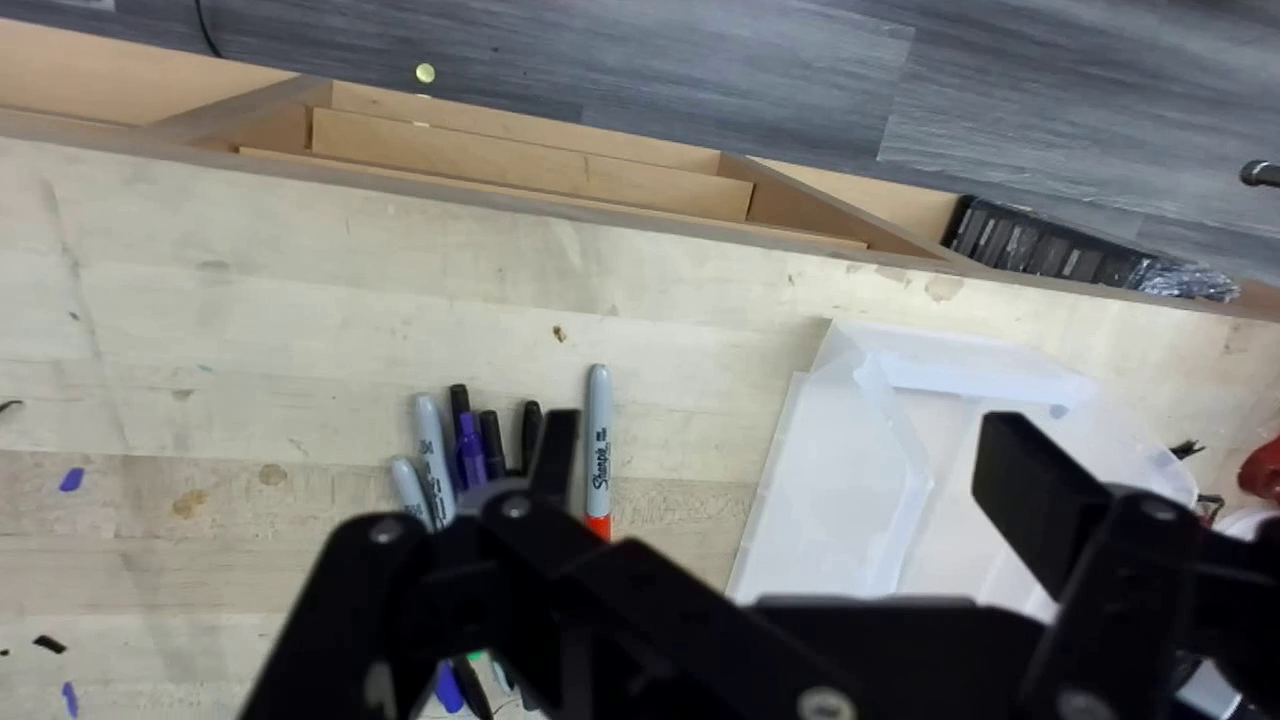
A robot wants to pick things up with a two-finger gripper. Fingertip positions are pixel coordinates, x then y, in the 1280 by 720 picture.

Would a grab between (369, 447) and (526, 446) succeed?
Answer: Yes

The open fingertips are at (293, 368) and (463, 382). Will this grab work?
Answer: No

